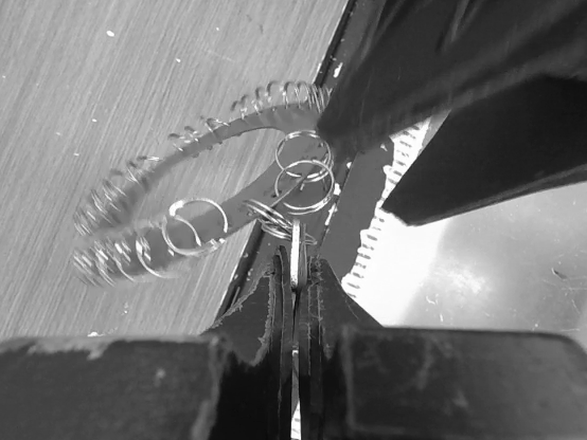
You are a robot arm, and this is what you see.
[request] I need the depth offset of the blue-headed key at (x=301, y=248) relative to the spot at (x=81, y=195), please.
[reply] -0.261 m.
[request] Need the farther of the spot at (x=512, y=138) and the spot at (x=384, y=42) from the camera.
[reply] The spot at (x=512, y=138).
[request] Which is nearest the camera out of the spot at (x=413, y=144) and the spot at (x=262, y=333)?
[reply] The spot at (x=262, y=333).
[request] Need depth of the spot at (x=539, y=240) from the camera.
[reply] 0.506 m.
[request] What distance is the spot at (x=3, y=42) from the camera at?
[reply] 0.359 m.
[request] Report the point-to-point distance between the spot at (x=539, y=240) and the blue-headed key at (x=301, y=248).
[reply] 0.494 m.
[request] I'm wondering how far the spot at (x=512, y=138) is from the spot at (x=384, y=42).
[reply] 0.052 m.
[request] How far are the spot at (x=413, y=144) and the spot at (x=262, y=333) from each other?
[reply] 0.414 m.
